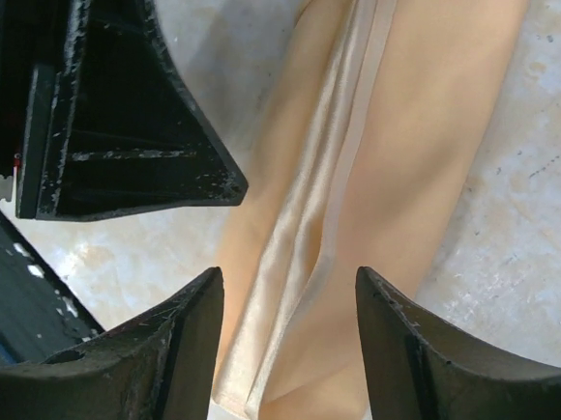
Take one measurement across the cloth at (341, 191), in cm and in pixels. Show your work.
True size ≈ 9.9 cm
Edge pixels: (251, 160), (445, 228)
Size in the image = √((445 - 251)² + (228 - 160)²) = 206 px
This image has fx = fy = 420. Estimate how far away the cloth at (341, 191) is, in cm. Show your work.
Depth = focal length · true size / size in the image = 420 · 9.9 / 206 = 20.2 cm
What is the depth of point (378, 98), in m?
0.186
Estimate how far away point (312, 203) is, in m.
0.186
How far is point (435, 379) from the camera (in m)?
0.067
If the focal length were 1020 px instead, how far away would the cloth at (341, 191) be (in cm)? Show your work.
Depth = focal length · true size / size in the image = 1020 · 9.9 / 206 = 49.0 cm
